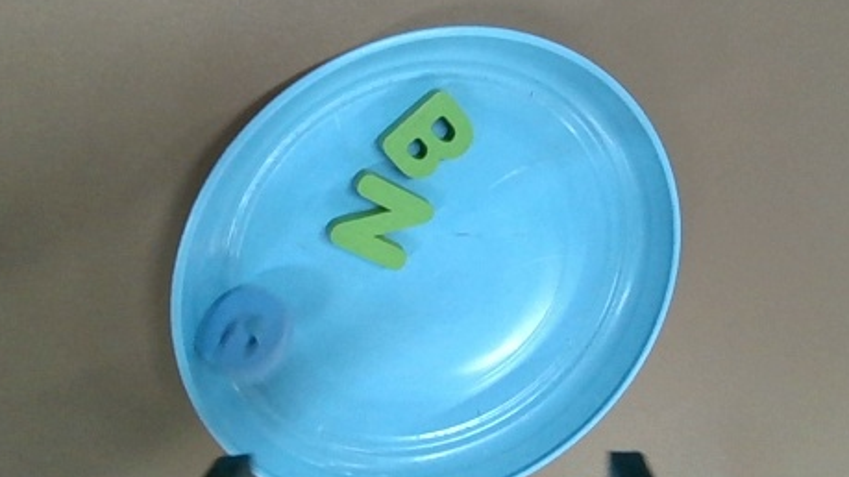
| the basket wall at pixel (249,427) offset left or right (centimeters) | Not found. |
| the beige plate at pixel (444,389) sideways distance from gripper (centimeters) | Not in the image. |
